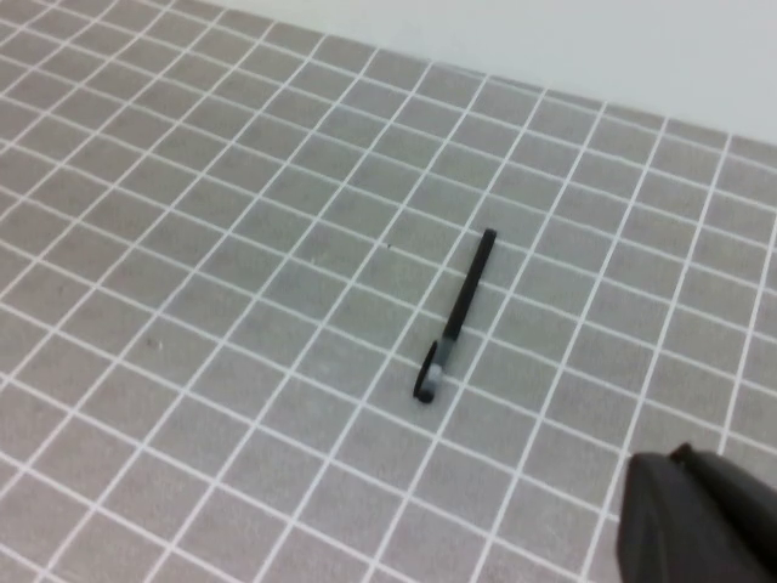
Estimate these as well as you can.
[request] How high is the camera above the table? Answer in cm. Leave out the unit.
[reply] 38.1
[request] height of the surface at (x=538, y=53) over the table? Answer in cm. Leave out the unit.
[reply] 3.2
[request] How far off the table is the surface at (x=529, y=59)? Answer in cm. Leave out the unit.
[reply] 2.5
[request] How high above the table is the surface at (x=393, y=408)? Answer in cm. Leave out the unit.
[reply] 0.0
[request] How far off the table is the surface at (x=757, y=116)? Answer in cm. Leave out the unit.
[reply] 2.4
